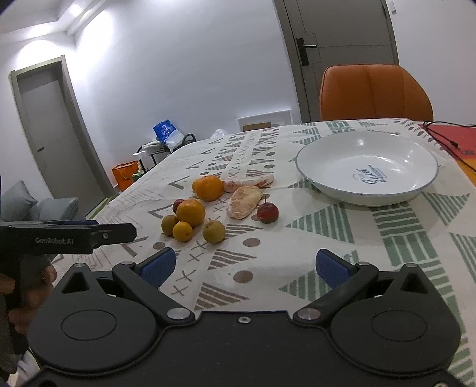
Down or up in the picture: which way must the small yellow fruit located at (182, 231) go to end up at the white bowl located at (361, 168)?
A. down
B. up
B
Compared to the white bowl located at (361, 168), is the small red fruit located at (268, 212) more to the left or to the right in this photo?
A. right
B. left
B
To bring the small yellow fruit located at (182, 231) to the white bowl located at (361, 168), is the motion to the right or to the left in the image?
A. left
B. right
B
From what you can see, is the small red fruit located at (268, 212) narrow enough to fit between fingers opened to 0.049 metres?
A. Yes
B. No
A
